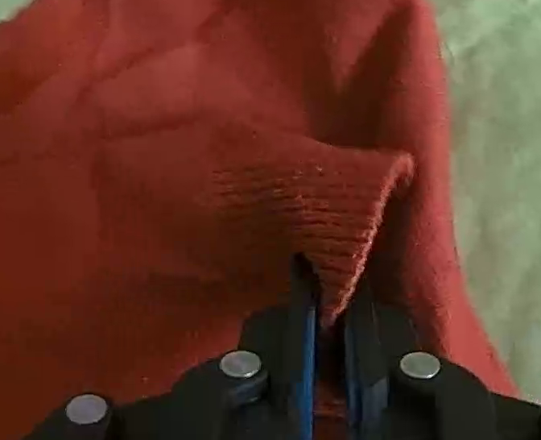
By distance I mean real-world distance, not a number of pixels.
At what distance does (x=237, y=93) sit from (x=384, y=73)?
6.3cm

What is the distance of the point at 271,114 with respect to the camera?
0.531 ft

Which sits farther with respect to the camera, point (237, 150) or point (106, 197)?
point (106, 197)

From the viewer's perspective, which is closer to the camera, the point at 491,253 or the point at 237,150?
the point at 491,253

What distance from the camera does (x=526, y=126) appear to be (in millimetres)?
122

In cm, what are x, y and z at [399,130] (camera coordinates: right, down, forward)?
(3.2, -2.2, 11.9)

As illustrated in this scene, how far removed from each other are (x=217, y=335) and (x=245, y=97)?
0.267 feet

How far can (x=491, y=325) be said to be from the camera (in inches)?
4.60

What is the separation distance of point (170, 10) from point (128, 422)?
0.182 meters

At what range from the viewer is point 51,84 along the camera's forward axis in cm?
23.8

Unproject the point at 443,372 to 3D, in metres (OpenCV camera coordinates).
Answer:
(0.027, 0.026, 0.075)

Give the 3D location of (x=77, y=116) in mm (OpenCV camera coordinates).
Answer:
(-92, -46, 220)

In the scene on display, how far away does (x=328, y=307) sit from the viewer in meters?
0.100

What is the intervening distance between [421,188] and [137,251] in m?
0.112

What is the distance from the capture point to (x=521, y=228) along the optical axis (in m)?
0.118

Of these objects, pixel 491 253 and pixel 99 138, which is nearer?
pixel 491 253

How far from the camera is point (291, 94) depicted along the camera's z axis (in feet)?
0.522

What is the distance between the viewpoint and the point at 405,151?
4.58 inches

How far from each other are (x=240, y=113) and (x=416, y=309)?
0.095 metres

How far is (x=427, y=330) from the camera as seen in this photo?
0.339ft

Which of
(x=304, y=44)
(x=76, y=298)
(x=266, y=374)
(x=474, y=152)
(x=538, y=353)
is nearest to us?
(x=266, y=374)

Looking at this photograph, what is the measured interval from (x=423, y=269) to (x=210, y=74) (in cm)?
11.6

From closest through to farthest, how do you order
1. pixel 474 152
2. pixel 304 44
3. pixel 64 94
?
pixel 474 152 → pixel 304 44 → pixel 64 94
